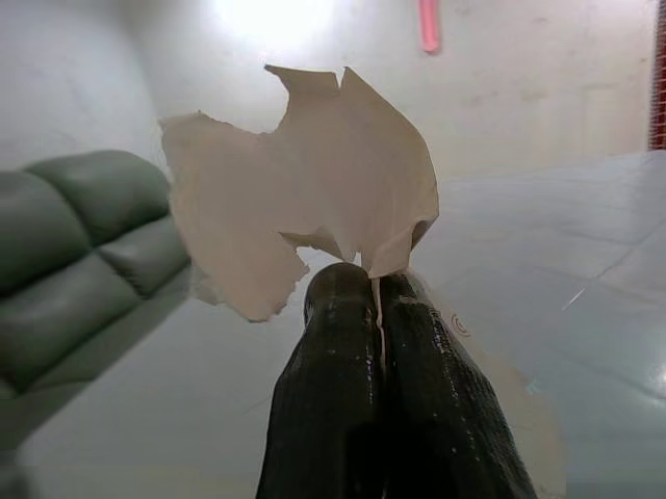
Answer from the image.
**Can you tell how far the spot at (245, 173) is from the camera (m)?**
It's roughly 0.131 m from the lens.

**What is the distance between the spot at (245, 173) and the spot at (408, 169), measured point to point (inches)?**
2.1 in

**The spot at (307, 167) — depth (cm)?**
12.6 cm.

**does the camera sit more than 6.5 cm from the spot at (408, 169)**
Yes

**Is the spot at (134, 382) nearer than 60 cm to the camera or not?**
Yes

